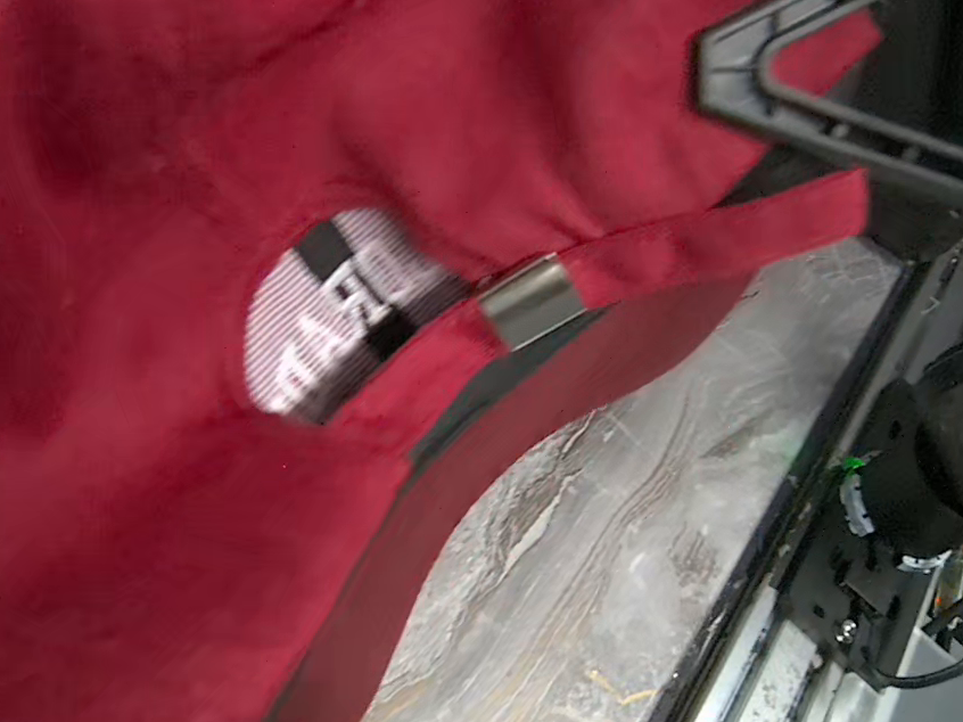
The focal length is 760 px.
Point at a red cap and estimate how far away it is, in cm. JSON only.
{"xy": [92, 82], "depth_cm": 11.2}
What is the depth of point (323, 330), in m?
0.164
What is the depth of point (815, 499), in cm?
46.0
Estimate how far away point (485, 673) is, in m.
0.356
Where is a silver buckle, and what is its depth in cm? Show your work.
Location: (533, 300)
Endpoints: (492, 324), (570, 280)
Apparent span = √((570 - 492)² + (324 - 280)²) = 90 px
Physical span ≈ 1.9 cm
Distance = focal length · physical span / apparent span = 760 · 1.9 / 90 = 16.0 cm
